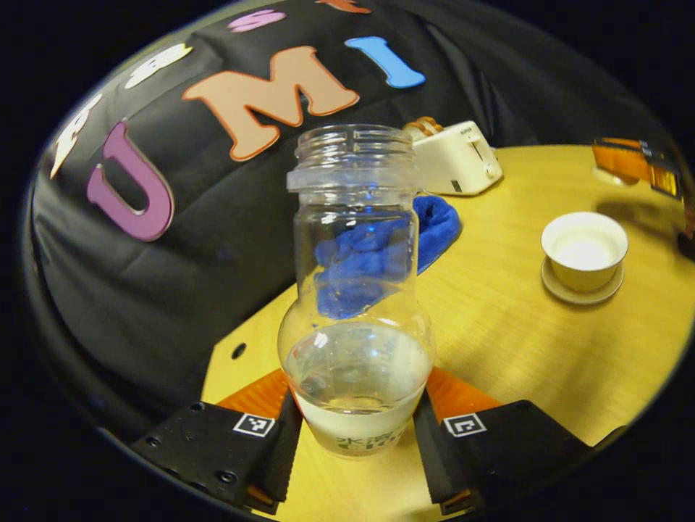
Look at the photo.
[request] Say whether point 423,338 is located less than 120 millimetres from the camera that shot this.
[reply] yes
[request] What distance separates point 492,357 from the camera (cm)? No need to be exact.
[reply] 15 centimetres
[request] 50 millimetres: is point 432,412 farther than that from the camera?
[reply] yes
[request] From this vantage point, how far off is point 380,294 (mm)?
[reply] 79 millimetres
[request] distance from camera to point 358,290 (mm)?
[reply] 79 millimetres
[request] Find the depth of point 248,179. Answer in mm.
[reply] 429 millimetres
